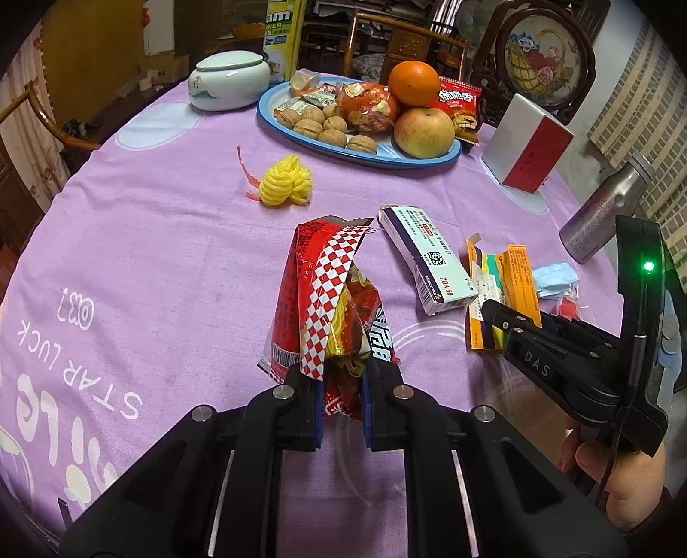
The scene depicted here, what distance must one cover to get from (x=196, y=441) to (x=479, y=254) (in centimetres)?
25.8

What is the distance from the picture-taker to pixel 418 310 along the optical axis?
20.0 cm

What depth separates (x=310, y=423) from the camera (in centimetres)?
6.7

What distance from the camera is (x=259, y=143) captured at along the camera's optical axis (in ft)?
0.931

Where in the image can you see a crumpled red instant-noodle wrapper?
(330, 292)

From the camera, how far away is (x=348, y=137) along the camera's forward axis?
1.056 ft

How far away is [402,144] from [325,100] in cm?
13.8

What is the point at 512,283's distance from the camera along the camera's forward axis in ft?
0.663

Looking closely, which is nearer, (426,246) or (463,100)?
(426,246)

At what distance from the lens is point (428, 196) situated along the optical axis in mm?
281

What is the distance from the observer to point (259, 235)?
21.1 cm

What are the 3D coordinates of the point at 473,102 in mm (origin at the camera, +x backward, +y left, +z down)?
(-322, -208, -278)

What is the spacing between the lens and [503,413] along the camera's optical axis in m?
0.162

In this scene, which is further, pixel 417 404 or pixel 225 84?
pixel 225 84

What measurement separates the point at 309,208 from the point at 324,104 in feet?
0.668

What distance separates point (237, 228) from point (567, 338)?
0.290m

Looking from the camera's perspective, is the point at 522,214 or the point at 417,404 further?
the point at 522,214

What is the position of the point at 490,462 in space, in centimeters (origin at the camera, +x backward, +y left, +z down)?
(-4.5, -3.6, 4.6)
